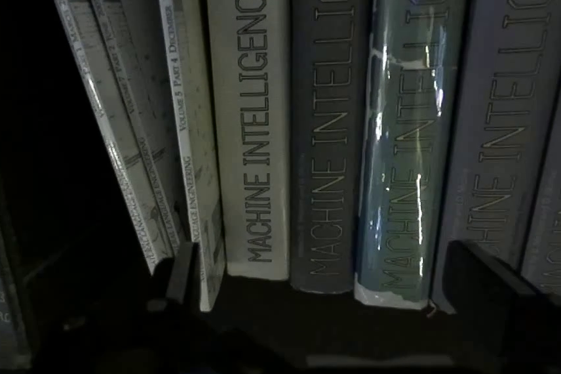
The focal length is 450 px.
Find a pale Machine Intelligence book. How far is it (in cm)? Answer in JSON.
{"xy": [251, 127], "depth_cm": 24.8}
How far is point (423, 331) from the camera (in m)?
0.386
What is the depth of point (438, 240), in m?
0.254
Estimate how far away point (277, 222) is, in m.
0.270
